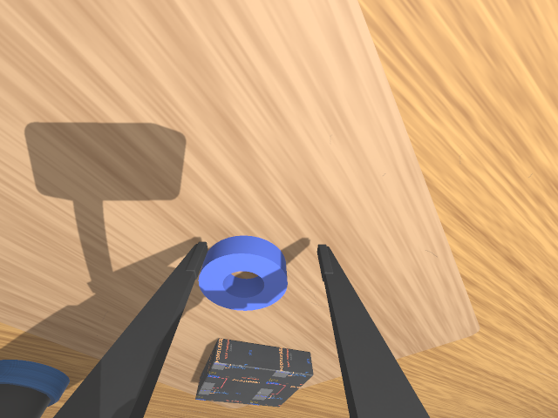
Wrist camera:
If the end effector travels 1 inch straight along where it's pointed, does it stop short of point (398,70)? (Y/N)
N.
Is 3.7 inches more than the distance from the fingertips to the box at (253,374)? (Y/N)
N.
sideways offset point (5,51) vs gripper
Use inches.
Left 4.6 inches.
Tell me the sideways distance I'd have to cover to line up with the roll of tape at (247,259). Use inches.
Left 0.4 inches.
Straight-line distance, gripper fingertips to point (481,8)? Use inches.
6.7 inches.
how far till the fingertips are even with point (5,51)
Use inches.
0.2 inches.
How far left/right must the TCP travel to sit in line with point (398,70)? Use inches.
Right 2.9 inches.
